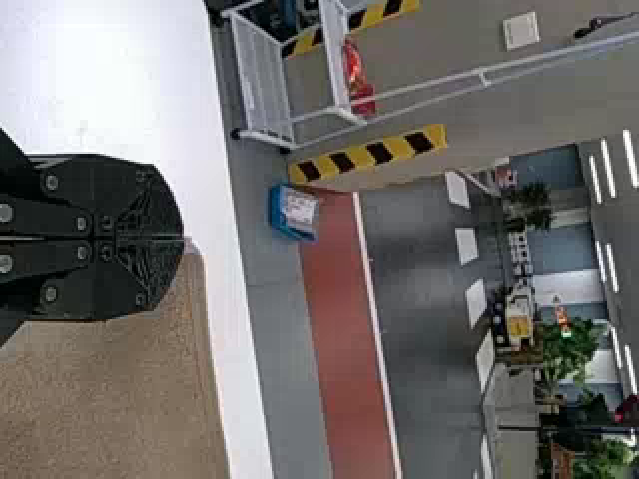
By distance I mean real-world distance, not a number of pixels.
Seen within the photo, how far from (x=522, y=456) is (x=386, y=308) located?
22.245 ft

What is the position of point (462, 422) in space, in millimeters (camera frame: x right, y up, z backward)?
(1603, -2052, -4809)

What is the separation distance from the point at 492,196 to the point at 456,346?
7929 mm

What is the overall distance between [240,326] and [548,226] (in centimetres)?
1476.7

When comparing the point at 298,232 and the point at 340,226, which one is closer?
the point at 298,232

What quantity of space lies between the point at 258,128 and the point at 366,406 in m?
1.762

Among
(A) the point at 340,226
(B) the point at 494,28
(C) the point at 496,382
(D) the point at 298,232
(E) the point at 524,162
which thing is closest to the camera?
(B) the point at 494,28

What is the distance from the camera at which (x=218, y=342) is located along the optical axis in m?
0.437

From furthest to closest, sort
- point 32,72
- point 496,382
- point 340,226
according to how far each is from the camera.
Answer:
point 496,382 → point 340,226 → point 32,72

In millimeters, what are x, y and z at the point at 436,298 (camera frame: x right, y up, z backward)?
(1278, -644, -4707)

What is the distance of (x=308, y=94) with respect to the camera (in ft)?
7.061

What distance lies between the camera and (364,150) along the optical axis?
2017 millimetres

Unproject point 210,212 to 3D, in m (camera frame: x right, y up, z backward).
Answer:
(-0.114, 0.028, -0.456)

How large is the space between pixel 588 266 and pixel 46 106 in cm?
1523.9

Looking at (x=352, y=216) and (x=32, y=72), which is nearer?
(x=32, y=72)

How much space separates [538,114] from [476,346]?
5.314 meters

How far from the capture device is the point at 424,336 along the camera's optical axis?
404.0 centimetres

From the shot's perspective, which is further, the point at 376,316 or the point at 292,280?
the point at 376,316

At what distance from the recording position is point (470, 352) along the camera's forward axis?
231.10 inches

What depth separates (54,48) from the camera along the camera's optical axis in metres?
0.342

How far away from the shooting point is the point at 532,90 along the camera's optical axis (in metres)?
1.679

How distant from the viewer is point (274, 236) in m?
2.020

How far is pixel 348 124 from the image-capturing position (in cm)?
202.4
